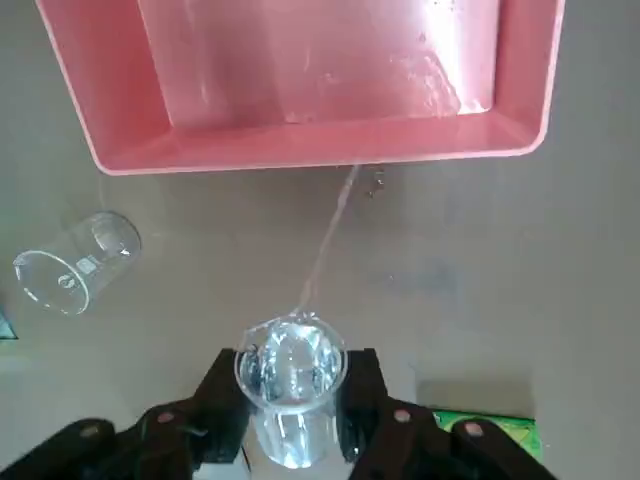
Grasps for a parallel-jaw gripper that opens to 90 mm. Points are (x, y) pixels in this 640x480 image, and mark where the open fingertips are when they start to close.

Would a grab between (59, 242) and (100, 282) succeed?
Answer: No

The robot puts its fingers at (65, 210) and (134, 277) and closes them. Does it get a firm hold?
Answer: No

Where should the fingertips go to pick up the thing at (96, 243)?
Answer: [[56, 226], [116, 290]]

